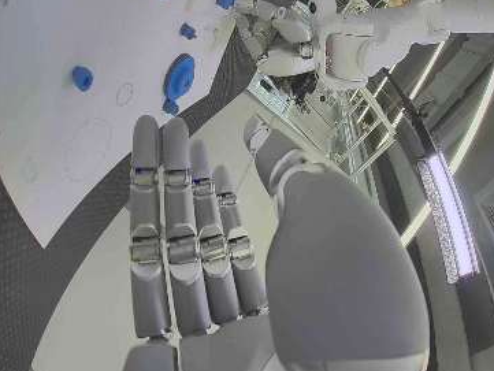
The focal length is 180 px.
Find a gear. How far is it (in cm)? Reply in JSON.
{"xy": [181, 75], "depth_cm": 22.8}
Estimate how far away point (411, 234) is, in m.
1.387
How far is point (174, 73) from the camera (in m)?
0.214
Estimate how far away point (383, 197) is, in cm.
254.4
